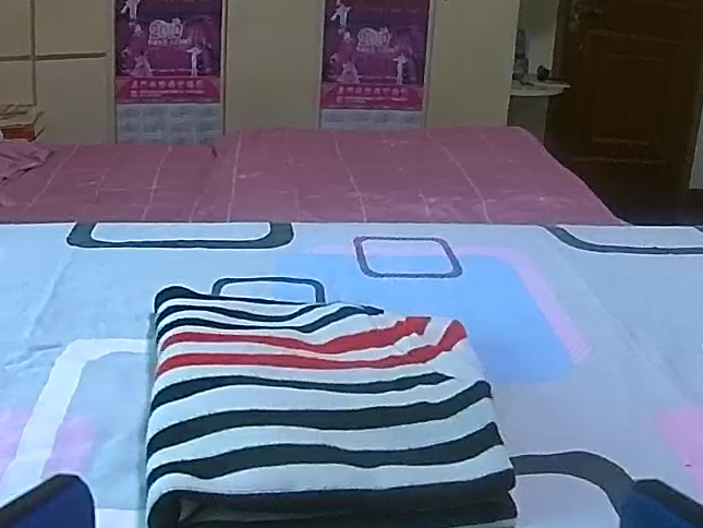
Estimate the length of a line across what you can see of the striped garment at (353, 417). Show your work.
Actual size ≈ 21.1 cm
Edges: (149, 417), (494, 417)
Size in pixels = 494 - 149 = 345 px
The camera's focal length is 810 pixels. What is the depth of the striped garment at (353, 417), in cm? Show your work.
Depth = focal length · actual size / size in pixels = 810 · 21.1 / 345 = 49.5 cm
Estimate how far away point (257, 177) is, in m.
1.865
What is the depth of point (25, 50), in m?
2.539
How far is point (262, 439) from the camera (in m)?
0.458
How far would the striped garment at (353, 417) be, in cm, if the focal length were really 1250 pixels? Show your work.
Depth = focal length · actual size / size in pixels = 1250 · 21.1 / 345 = 76.4 cm
